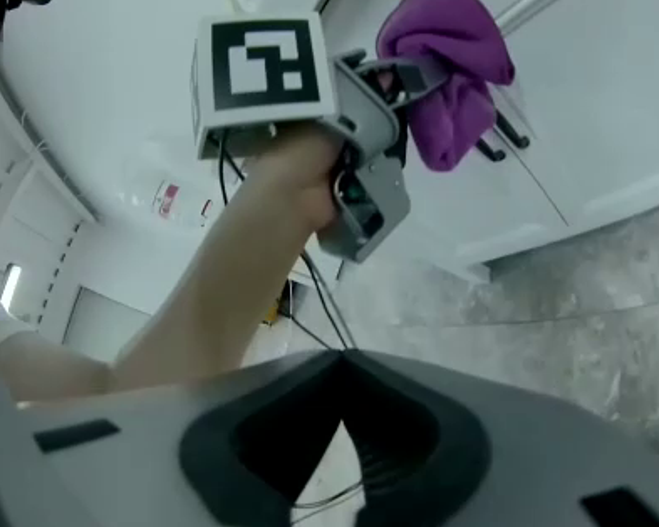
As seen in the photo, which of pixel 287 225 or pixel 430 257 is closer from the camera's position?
pixel 287 225

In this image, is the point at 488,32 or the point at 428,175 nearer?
the point at 488,32

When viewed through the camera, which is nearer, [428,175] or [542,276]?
[428,175]

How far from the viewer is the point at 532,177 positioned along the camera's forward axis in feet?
0.961

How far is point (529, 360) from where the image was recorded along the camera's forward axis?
537 mm

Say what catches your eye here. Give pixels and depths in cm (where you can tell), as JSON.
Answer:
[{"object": "white cabinet door", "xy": [602, 49]}, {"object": "cloth", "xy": [451, 62], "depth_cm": 14.9}]

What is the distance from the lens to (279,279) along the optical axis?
159 mm

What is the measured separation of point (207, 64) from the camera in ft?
0.299

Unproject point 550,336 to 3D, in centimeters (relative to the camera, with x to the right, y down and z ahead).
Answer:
(53.9, 19.9, 50.4)

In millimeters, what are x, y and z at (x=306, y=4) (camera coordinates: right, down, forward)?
(-21, -202, 139)

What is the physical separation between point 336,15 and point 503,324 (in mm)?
784

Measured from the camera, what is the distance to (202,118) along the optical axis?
0.097 meters

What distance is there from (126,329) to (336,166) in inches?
175.17

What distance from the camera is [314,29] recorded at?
98 millimetres

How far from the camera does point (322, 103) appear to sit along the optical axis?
0.108m

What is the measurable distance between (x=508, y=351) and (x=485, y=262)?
274 mm

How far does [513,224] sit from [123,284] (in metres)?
4.403

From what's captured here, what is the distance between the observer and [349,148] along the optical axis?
13.9 cm
